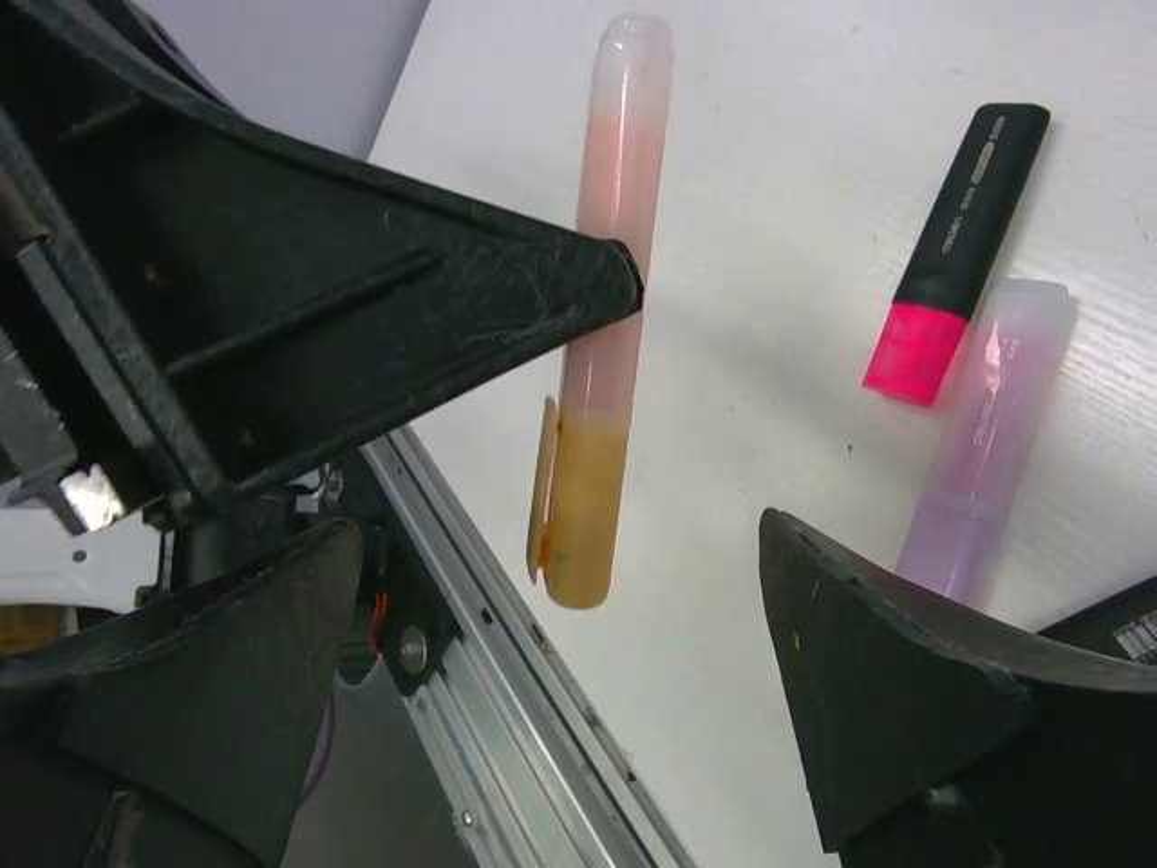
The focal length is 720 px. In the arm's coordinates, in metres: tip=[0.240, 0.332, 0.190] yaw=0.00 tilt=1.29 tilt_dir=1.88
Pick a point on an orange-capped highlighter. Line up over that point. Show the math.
Orange-capped highlighter: at (581, 471)
Going straight down, the gripper lands at: (577, 533)
Error right in the image ≈ 0.005 m
Error up in the image ≈ 0.013 m
Image right, in the arm's axes = (cos(yaw), sin(yaw)) = (cos(0.00), sin(0.00)) = (1.000, 0.000)
Image up, in the arm's axes = (-sin(yaw), cos(yaw)) = (0.000, 1.000)
Move = error right × image right + error up × image up = 0.005 × (1.000, 0.000) + 0.013 × (0.000, 1.000) = (0.005, 0.013) m
Target = tip + move = (0.240, 0.332) + (0.005, 0.013) = (0.245, 0.345) m
Length of the move = √(0.005² + 0.013²) = 0.014 m
Lined up already (within 0.02 m)? 0.014 < 0.02, so yes
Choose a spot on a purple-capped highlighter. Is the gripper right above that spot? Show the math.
Purple-capped highlighter: at (1022, 333)
Going straight down, the gripper lands at: (577, 533)
Error right in the image ≈ 0.059 m
Error up in the image ≈ 0.070 m
Image right, in the arm's axes = (cos(yaw), sin(yaw)) = (cos(0.00), sin(0.00)) = (1.000, 0.000)
Image up, in the arm's axes = (-sin(yaw), cos(yaw)) = (0.000, 1.000)
Move = error right × image right + error up × image up = 0.059 × (1.000, 0.000) + 0.070 × (0.000, 1.000) = (0.059, 0.070) m
Target = tip + move = (0.240, 0.332) + (0.059, 0.070) = (0.299, 0.402) m
Length of the move = √(0.059² + 0.070²) = 0.092 m
Lined up (within 0.02 m)? 0.092 ≥ 0.02, so no
